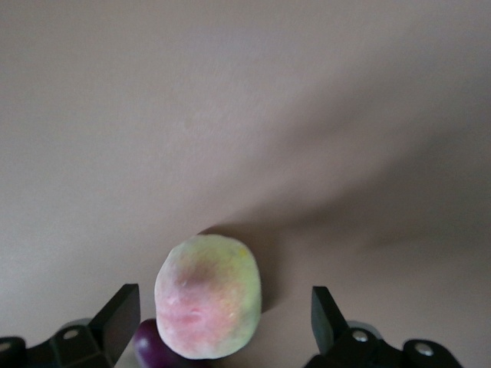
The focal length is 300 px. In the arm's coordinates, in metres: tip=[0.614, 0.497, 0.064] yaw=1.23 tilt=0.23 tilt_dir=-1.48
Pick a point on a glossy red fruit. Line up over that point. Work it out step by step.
Glossy red fruit: pixel (154, 354)
Going straight down, the gripper lands at: (232, 283)
Gap right in the image ≈ -0.062 m
Gap up in the image ≈ -0.069 m
Image right, in the arm's axes = (cos(yaw), sin(yaw)) = (cos(1.23), sin(1.23)) = (0.334, 0.942)
Image up, in the arm's axes = (-sin(yaw), cos(yaw)) = (-0.942, 0.334)
Move = gap right × image right + gap up × image up = -0.062 × (0.334, 0.942) + (-0.069) × (-0.942, 0.334) = (0.044, -0.081) m
Goal = tip + move = (0.614, 0.497) + (0.044, -0.081) = (0.658, 0.416) m
Distance to move = √(0.044² + (-0.081)²) = 0.092 m
Lined up to begin with (within 0.02 m)? 0.092 ≥ 0.02, so no
